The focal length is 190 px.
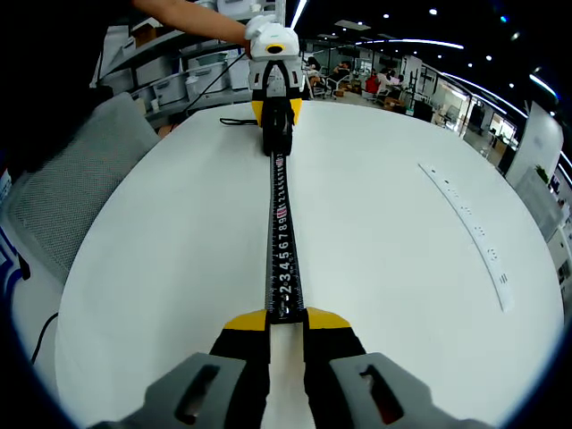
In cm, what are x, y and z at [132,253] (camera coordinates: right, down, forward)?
(-17.1, 3.5, 15.2)

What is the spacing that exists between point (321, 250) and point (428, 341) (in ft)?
0.42

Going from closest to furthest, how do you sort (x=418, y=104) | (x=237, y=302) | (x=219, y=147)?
(x=237, y=302)
(x=219, y=147)
(x=418, y=104)

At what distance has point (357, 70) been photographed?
398.9 cm

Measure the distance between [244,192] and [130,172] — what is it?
0.938 feet

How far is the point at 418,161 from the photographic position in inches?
11.62

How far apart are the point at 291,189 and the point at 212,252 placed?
11.4cm

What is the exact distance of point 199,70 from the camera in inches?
35.52

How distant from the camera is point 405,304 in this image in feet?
0.41

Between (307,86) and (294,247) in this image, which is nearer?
(294,247)

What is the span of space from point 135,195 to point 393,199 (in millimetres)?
369

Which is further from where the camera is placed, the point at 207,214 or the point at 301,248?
the point at 207,214

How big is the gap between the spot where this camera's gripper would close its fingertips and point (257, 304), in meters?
0.03

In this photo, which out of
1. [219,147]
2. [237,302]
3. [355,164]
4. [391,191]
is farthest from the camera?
[219,147]

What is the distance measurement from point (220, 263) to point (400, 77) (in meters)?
6.16

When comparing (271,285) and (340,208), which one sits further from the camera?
(340,208)

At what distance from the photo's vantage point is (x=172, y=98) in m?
1.03

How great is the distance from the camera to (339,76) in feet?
11.79

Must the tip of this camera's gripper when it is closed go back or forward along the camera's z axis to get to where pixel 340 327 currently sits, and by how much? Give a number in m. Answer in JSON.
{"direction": "back", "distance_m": 0.048}

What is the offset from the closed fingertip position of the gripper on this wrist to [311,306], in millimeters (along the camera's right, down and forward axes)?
(12, 1, 4)

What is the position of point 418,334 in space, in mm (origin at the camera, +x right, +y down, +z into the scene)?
(104, 91, 105)

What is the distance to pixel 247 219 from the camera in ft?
0.61

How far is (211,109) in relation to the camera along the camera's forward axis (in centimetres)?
54.1

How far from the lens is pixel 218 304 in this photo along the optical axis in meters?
0.13

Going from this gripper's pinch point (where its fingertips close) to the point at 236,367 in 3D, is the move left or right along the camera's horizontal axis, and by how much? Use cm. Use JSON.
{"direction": "left", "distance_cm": 2.3}

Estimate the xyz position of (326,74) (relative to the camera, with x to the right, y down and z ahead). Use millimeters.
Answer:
(942, -3720, 3678)

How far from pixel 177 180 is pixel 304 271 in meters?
0.22
